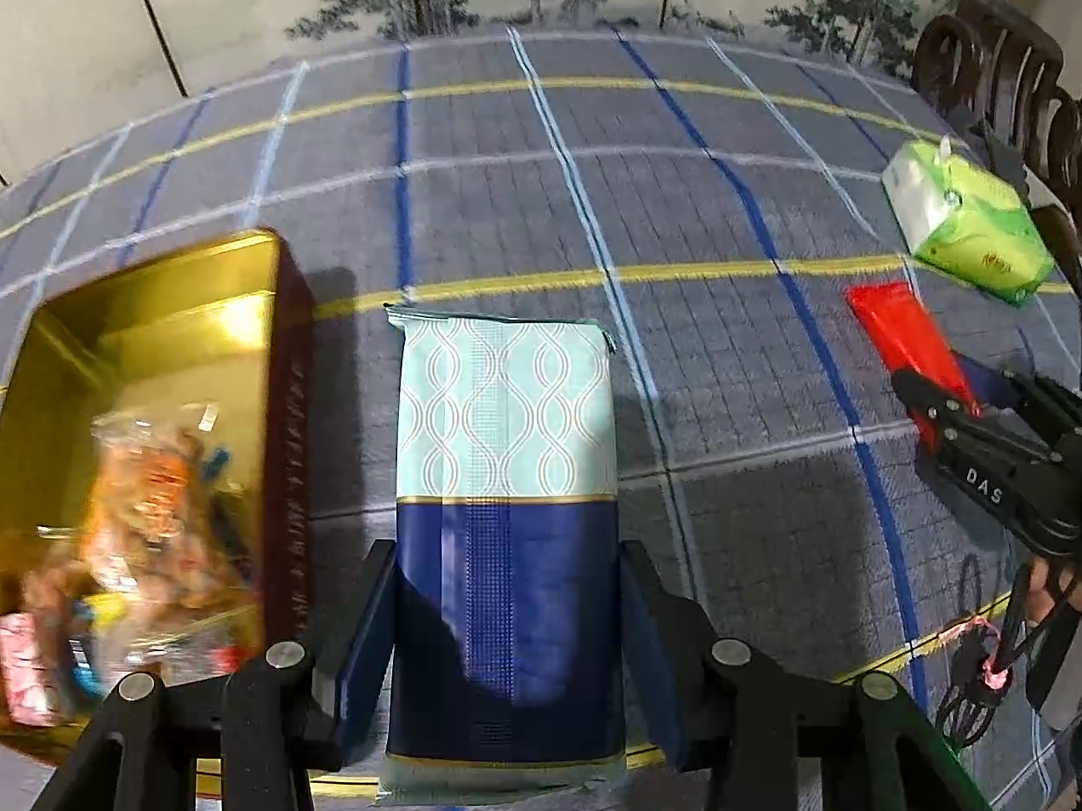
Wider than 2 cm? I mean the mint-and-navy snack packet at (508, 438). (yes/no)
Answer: yes
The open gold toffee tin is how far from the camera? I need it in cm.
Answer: approx. 25.1 cm
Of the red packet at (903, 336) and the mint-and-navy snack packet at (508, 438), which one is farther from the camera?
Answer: the red packet
